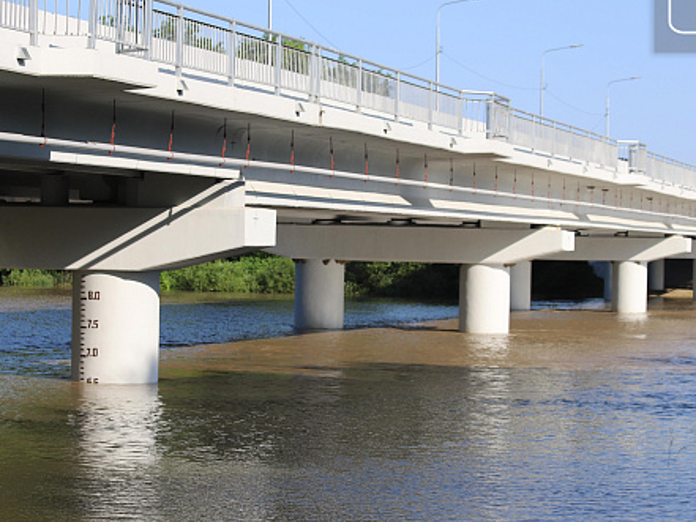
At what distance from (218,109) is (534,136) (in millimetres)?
17906

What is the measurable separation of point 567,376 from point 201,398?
9.90 m

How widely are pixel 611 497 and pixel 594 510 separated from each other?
0.85 m

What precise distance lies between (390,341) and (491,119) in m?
9.00

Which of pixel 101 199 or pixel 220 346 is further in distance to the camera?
pixel 220 346

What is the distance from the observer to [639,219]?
5662 centimetres

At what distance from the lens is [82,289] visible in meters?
24.6

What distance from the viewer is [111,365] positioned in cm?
2439

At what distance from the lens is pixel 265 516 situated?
13627mm

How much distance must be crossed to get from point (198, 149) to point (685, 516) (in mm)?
13007

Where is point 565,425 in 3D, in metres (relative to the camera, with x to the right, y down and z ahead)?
(3.56, 2.69, 21.51)

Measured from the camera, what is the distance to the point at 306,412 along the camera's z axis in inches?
892

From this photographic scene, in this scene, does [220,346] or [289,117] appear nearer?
[289,117]

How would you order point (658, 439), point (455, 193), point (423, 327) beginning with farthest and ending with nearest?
point (423, 327) → point (455, 193) → point (658, 439)

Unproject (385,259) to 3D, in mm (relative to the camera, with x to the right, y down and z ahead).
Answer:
(1262, -55, 43513)

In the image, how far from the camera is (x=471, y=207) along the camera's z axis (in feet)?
124

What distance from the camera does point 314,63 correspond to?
86.2 ft

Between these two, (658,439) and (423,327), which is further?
(423,327)

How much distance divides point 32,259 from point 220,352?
35.4 ft

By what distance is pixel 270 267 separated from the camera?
3096 inches

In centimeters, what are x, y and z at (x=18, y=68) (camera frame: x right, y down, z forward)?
(-449, -262, 1747)

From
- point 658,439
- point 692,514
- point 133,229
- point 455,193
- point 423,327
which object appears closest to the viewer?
point 692,514

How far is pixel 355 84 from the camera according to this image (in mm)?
28384
